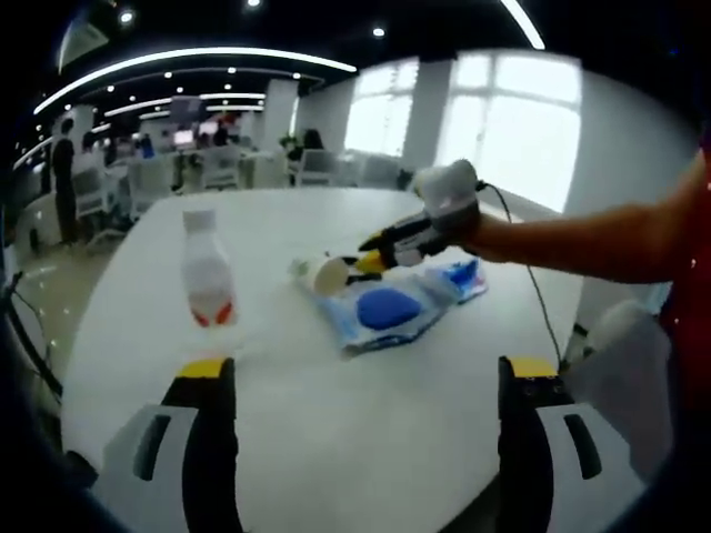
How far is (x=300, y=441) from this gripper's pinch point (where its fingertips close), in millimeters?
137

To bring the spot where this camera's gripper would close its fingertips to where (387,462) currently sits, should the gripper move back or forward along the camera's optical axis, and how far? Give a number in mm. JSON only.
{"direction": "forward", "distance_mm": 34}

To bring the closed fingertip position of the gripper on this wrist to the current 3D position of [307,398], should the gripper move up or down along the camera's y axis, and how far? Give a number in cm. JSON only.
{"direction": "down", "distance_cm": 9.4}

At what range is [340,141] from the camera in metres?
4.44

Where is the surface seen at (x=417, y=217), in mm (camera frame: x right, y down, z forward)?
(78, -65, 346)

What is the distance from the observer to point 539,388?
0.06 meters

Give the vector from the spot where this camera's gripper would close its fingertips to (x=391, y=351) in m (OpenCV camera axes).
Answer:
(0.037, 0.070, 0.171)

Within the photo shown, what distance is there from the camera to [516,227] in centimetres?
25.8

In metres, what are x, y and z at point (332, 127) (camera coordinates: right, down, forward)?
(-0.717, -2.934, 4.577)

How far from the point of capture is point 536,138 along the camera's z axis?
5.616ft

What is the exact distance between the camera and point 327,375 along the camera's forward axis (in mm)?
244

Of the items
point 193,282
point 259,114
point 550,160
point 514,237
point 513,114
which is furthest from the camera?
point 259,114

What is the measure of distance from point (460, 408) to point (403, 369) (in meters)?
0.09

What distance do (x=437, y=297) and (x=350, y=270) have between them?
0.576ft

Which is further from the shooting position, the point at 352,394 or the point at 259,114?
the point at 259,114

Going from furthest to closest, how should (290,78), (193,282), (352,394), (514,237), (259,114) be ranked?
(259,114)
(290,78)
(514,237)
(352,394)
(193,282)

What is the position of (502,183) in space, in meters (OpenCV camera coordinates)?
(1.507, -0.842, 2.179)

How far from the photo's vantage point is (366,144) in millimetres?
3881

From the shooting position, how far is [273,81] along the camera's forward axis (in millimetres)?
4047

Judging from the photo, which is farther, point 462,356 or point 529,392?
point 462,356

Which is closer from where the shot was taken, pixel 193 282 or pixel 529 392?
pixel 529 392

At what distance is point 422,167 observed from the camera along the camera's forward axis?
3.00 metres

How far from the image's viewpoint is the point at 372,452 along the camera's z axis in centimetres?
16.7

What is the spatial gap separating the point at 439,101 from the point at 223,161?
114.14 inches

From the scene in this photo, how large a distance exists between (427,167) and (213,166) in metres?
2.79

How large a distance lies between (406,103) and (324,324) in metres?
3.72

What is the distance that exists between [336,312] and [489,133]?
2.79 meters
